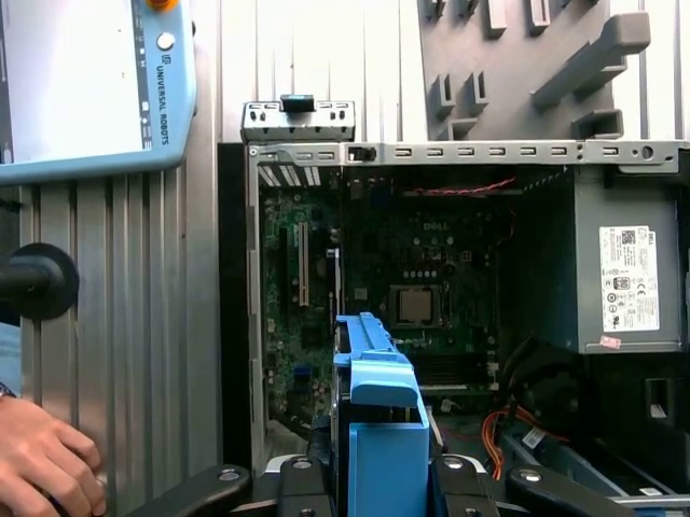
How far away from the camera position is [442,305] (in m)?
0.444

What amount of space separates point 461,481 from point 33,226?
1.724 feet

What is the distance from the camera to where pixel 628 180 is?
312mm

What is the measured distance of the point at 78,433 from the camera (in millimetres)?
446

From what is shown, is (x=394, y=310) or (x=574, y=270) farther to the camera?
(x=394, y=310)

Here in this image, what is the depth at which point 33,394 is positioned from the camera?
0.460 metres

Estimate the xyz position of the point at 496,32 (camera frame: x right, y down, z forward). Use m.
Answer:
(0.165, -0.253, 0.462)

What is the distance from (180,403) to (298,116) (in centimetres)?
32.9

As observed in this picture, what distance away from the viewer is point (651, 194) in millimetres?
313

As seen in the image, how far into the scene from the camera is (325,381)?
1.460ft

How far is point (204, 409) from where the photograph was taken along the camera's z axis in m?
0.461

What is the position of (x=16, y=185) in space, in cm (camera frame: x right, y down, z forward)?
(-35.8, -8.5, 45.9)

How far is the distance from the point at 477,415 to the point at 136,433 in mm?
367

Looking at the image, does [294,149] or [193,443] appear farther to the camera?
[193,443]

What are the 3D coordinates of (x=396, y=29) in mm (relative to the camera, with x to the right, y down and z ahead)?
(57, -261, 471)

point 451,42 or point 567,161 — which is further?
point 451,42

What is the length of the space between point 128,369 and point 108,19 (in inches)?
14.60

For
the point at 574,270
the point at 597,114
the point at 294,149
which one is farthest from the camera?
the point at 597,114

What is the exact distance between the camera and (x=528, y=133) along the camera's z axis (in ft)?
1.533

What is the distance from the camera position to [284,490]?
0.096 m

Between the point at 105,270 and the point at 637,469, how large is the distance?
55.1cm

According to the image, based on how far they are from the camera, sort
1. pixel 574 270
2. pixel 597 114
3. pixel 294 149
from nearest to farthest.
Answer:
pixel 294 149, pixel 574 270, pixel 597 114

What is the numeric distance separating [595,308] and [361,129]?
29.3 cm
